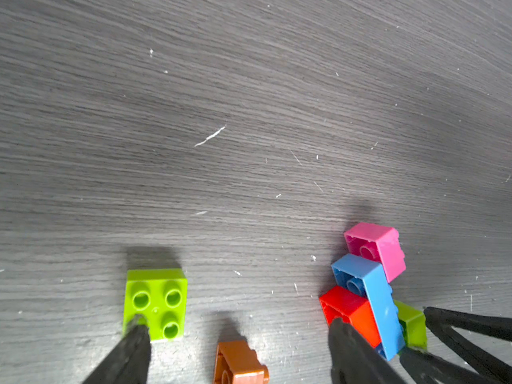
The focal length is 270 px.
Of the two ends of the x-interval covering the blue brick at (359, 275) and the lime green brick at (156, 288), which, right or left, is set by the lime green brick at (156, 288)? left
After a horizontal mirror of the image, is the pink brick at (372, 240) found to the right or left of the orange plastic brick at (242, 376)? left
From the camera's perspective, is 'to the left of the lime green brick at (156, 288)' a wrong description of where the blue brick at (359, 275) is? yes
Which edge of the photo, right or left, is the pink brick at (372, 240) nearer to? right
